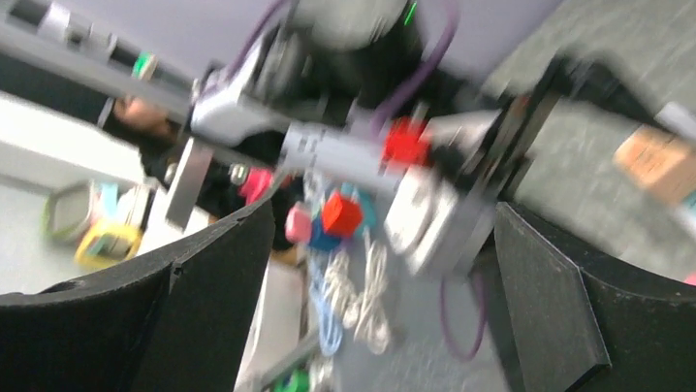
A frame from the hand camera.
Moving the tan cube @ 663,164 which way, right or left, would make it more off-centre in the picture?
=> Right
Which half of the photo should I crop off to remove the tan cube @ 663,164, right or left?
=> Right
